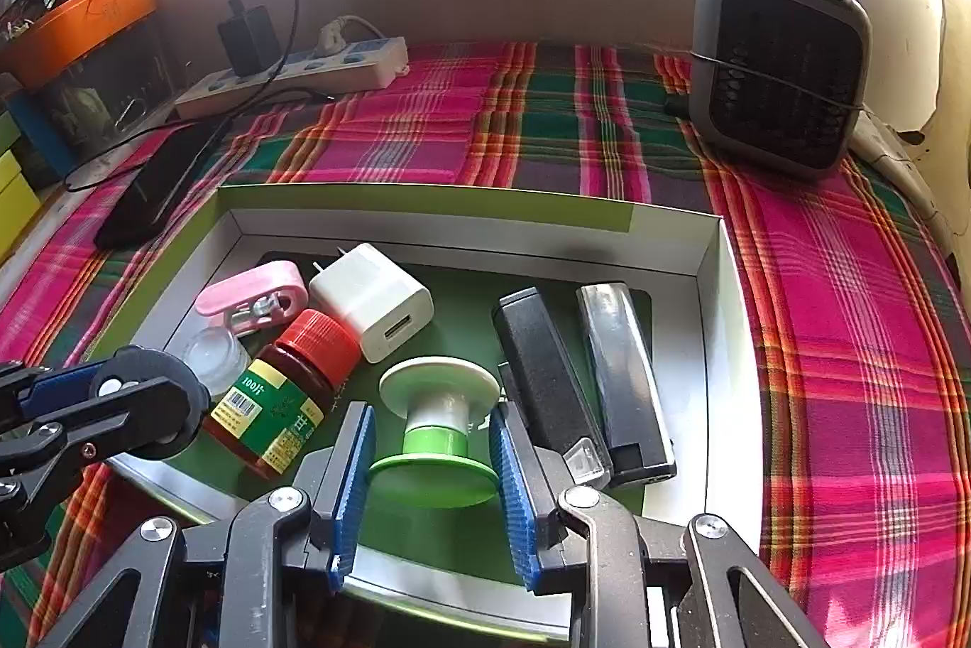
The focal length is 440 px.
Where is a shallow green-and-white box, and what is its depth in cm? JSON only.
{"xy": [712, 326], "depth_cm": 13.8}
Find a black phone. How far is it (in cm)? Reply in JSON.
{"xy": [162, 191], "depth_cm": 27.7}
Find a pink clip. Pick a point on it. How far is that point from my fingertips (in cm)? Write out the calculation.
Where the fingertips would meet: at (431, 425), depth ≈ 12.9 cm
Pink clip: at (254, 290), depth ≈ 16.7 cm
Ahead = object depth − fingertip depth = 16.7 − 12.9 = 3.8 cm
Right of the fingertips ≈ -7.1 cm
Down from the fingertips ≈ -4.2 cm
Distance = √(ahead² + right² + down²) = √(3.8² + (-7.1)² + (-4.2)²) = 9.1 cm
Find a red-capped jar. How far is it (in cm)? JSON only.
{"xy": [282, 397], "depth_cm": 12.8}
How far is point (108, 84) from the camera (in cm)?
39.9
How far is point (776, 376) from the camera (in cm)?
12.9
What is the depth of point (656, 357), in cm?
14.5
